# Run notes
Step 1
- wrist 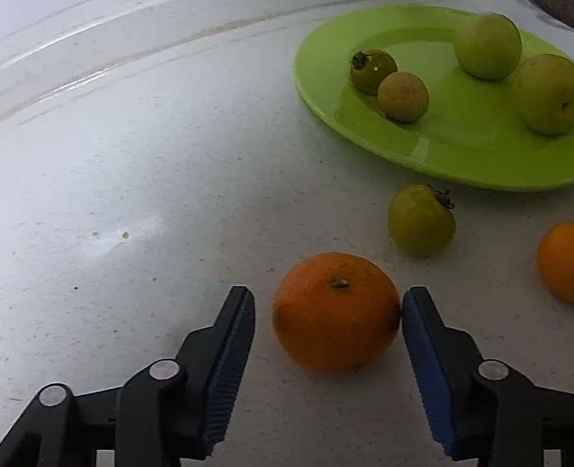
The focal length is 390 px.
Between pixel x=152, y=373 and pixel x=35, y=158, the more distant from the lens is pixel x=35, y=158.
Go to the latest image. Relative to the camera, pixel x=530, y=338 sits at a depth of thirteen centimetres.
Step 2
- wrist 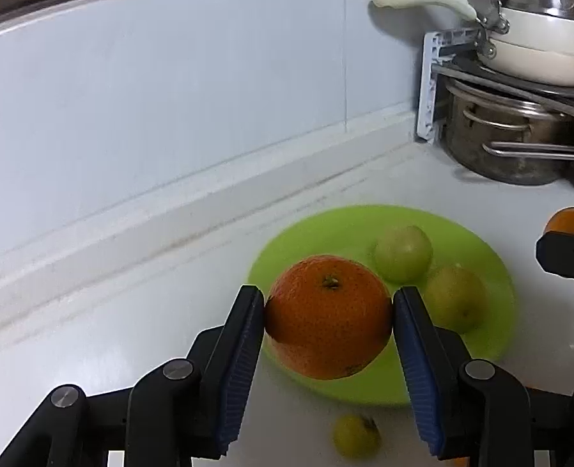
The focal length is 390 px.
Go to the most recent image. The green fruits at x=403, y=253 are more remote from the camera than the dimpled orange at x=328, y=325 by twenty centimetres.
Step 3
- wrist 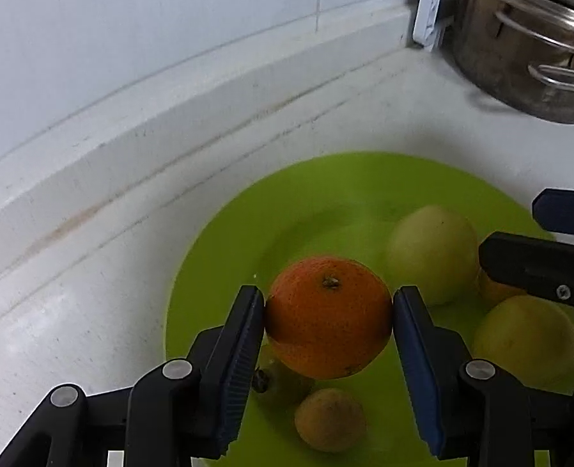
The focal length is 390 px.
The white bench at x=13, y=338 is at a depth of eighteen centimetres.
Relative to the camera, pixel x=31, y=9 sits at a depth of fourteen centimetres.
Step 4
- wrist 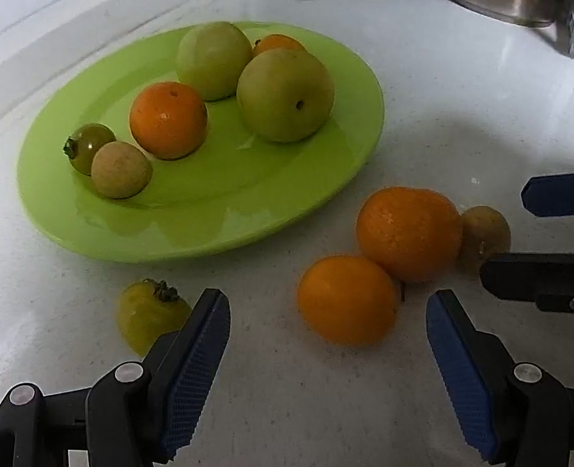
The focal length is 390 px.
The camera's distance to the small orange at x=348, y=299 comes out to twelve centimetres.
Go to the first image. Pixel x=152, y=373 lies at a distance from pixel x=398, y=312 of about eight centimetres.
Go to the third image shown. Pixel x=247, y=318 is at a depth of ten centimetres.
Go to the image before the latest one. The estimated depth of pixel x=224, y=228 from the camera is twenty centimetres.
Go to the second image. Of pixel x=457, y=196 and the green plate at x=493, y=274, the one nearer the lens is the green plate at x=493, y=274.
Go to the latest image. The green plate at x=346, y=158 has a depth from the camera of eighteen centimetres.
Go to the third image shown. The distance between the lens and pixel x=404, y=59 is thirty-six centimetres.
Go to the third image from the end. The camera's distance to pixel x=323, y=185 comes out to forty-seven centimetres.
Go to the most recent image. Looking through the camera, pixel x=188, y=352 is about nine centimetres away.
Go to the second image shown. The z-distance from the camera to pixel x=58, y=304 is thirty-three centimetres.
